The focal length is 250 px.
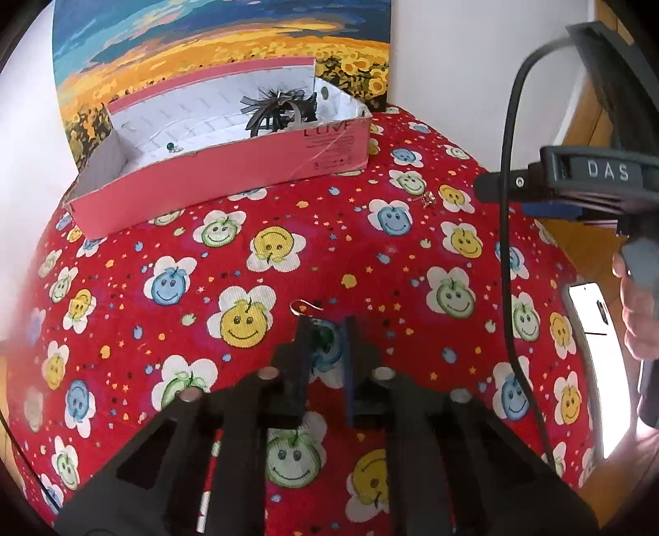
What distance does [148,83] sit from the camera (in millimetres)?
197

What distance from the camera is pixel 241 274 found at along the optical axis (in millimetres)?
144

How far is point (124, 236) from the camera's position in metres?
0.16

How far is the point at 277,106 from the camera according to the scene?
220 millimetres

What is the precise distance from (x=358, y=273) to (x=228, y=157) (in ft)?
0.39

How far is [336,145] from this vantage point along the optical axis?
18.8 cm

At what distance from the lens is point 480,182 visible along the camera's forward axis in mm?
127

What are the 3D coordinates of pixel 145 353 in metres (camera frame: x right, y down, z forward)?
(-0.101, 0.051, 0.108)

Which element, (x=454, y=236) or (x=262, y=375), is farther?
(x=454, y=236)

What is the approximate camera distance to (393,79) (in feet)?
1.13

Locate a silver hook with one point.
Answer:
(319,330)

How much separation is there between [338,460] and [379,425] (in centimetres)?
3.7

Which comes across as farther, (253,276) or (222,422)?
(253,276)

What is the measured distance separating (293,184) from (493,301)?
0.562 feet

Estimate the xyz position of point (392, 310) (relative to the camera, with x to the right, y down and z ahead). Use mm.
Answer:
(36, 26, 133)

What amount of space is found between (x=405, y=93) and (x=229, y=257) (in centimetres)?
42.8

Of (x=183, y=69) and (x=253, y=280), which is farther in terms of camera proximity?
(x=183, y=69)

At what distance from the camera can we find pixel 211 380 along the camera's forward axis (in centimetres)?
10.4

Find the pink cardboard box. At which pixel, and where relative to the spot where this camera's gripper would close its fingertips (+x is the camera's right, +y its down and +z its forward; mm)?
(231, 181), offset (-72, -97, 47)

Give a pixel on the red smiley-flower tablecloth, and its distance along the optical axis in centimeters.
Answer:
(412, 288), 14.2 centimeters
